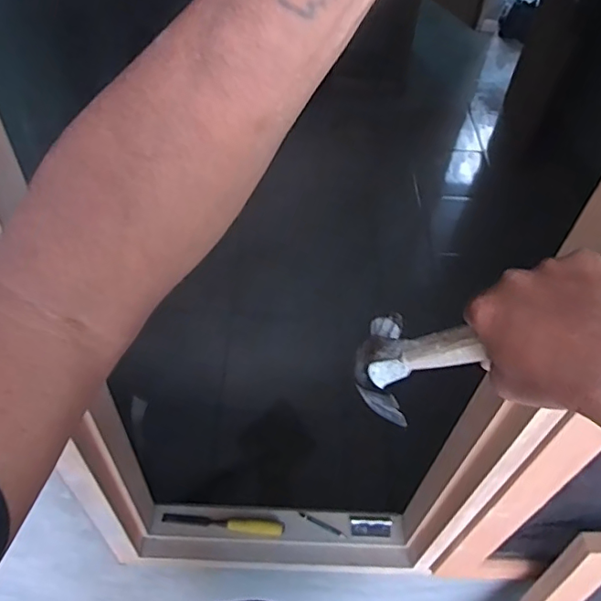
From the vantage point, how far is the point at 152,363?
1.310 metres

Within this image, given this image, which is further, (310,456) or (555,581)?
(310,456)

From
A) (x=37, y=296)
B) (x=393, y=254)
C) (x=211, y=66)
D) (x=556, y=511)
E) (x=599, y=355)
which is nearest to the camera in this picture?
(x=211, y=66)

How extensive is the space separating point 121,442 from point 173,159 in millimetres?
655

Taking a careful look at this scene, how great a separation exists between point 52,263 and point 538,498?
0.696 metres

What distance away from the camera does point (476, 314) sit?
353 mm

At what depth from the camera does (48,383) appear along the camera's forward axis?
25.2 cm

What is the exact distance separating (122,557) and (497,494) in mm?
712

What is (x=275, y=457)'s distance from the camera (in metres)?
2.045

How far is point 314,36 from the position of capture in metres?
0.231

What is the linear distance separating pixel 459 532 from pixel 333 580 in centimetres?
43.4

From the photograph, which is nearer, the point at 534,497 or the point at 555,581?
the point at 534,497

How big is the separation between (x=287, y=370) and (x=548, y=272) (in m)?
1.851

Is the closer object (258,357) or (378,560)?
(378,560)

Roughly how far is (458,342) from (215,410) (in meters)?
1.882

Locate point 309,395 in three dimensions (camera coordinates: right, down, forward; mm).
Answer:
(34, 378, 2105)

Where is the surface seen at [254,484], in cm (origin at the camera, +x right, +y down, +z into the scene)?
(-17.5, 69.8, 201.6)

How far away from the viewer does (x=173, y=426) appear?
214.1 centimetres

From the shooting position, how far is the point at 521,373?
0.329 metres

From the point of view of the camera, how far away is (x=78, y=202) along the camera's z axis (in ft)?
0.803

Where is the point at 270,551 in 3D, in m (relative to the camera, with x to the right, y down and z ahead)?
(-0.056, 0.475, 1.008)

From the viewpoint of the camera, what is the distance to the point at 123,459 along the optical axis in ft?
2.699

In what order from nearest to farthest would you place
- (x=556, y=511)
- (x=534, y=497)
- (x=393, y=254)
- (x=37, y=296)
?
1. (x=37, y=296)
2. (x=534, y=497)
3. (x=556, y=511)
4. (x=393, y=254)
